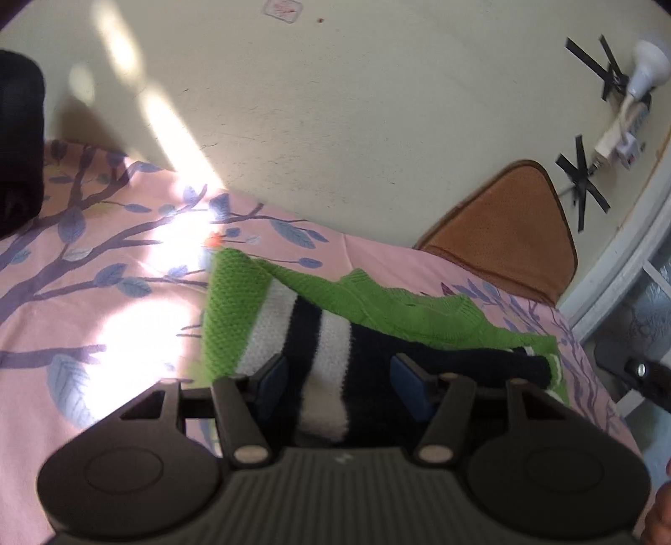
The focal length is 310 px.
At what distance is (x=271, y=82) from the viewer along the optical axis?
250mm

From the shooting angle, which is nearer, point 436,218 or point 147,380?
point 147,380

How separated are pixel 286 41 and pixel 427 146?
0.196 m

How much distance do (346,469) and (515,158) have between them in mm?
427

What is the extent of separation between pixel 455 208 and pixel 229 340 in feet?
1.106

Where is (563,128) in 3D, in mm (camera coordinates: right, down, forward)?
(318, -233, 324)

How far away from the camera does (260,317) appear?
17.5 cm

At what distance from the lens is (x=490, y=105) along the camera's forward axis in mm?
298

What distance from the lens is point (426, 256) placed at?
39.9cm

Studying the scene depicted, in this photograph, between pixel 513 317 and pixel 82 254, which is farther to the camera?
pixel 513 317

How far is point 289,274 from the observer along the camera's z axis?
22.7 centimetres

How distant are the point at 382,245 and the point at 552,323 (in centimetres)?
36.3

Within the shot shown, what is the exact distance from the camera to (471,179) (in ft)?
1.192

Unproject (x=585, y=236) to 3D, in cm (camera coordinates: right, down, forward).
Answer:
(48.4, -10.4, 48.1)

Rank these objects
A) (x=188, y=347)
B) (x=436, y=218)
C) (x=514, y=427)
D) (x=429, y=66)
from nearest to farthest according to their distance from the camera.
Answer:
(x=514, y=427) < (x=188, y=347) < (x=429, y=66) < (x=436, y=218)

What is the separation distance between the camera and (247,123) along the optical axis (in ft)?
0.898

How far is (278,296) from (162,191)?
18.0cm

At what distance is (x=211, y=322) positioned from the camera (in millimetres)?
160

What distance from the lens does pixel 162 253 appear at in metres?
0.203

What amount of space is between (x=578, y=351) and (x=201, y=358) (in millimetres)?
579

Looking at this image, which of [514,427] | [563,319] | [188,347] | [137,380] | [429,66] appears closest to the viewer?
[514,427]

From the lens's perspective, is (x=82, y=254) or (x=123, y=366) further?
(x=82, y=254)

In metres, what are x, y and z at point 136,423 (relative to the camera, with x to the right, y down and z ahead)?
(-0.056, 0.036, 0.065)
